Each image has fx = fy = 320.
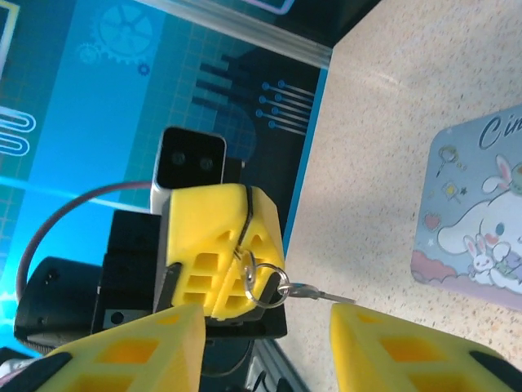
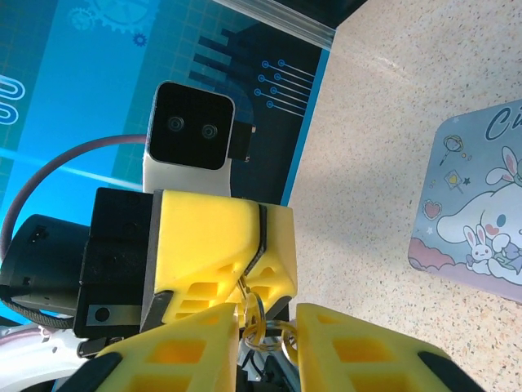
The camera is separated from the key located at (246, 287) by 10.2cm.
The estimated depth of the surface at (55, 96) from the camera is 68.5cm.
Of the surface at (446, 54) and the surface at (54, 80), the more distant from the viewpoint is the surface at (54, 80).
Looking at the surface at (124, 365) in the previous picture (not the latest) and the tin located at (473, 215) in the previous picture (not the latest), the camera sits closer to the surface at (124, 365) in the previous picture (not the latest).
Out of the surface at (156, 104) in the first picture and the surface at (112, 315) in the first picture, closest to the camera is the surface at (112, 315) in the first picture.
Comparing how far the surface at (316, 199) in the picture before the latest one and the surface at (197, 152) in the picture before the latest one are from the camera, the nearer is the surface at (197, 152) in the picture before the latest one.
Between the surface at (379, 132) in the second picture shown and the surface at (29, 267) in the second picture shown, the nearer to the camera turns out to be the surface at (29, 267) in the second picture shown.
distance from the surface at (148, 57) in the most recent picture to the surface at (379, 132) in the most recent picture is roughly 55.5cm
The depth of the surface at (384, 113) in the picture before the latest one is 49.8cm.
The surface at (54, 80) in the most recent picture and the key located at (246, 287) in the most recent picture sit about 78.4cm from each other.
